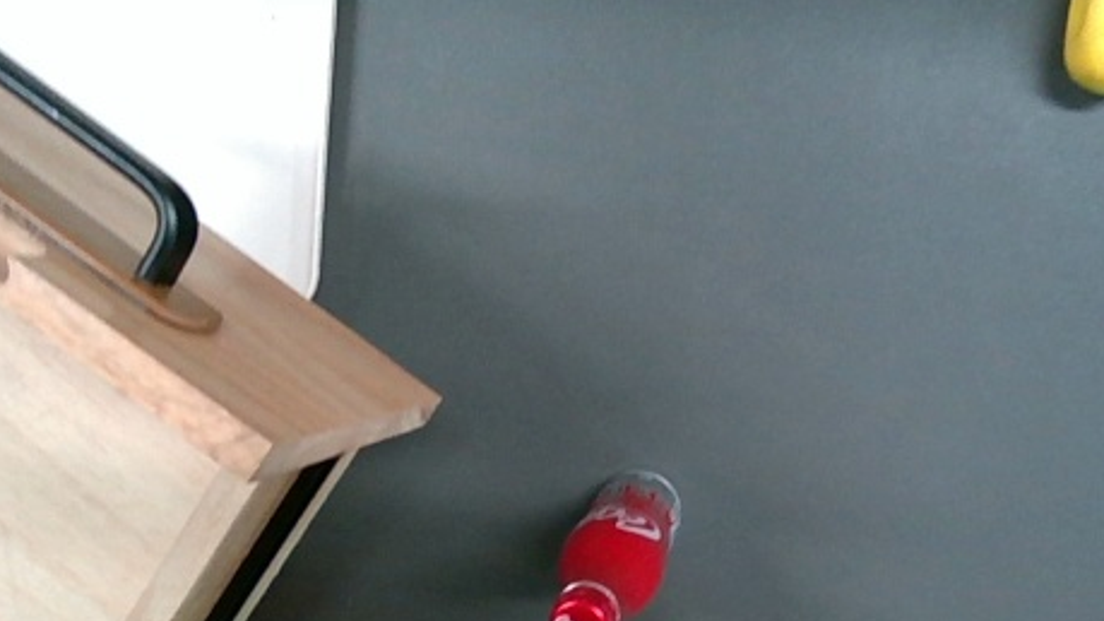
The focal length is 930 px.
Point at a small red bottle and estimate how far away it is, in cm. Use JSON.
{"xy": [614, 552], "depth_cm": 45.0}
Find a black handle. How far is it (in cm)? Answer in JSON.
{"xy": [167, 256], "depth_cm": 29.5}
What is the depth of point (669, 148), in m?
0.534
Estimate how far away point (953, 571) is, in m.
0.567
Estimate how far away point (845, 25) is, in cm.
51.3
